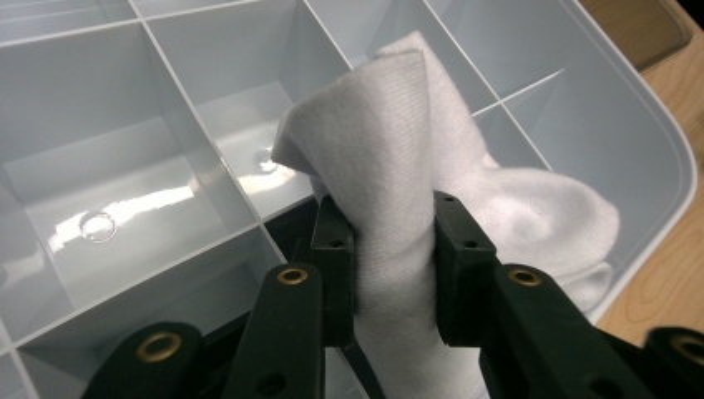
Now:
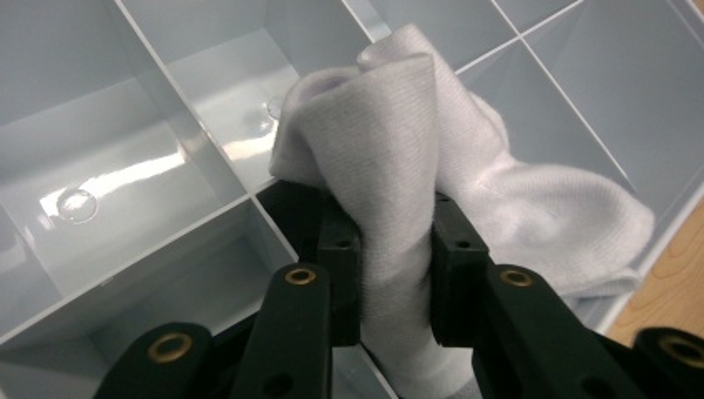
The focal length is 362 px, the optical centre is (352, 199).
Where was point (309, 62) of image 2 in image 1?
hidden
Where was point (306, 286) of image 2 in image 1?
on the gripper
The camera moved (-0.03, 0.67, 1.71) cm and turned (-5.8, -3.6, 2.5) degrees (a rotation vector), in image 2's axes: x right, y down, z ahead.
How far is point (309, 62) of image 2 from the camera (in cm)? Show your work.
Same point in image 1: hidden, so can't triangulate
Estimated depth ≈ 25.8 cm
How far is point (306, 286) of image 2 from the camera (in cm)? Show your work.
Same point in image 1: it moves with the camera, so can't triangulate
Estimated depth ≈ 6.8 cm
